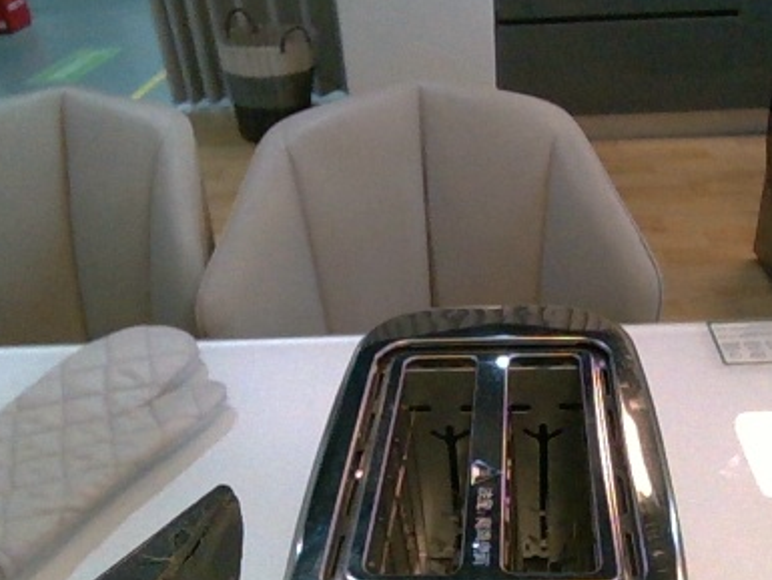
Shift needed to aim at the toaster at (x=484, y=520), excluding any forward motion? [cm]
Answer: left 1.6, down 15.4
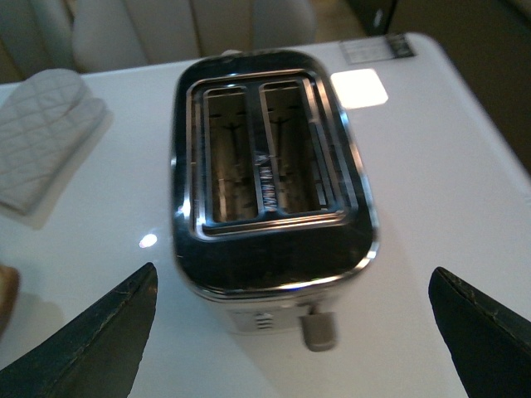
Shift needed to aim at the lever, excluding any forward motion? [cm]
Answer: right 3.1, down 13.9
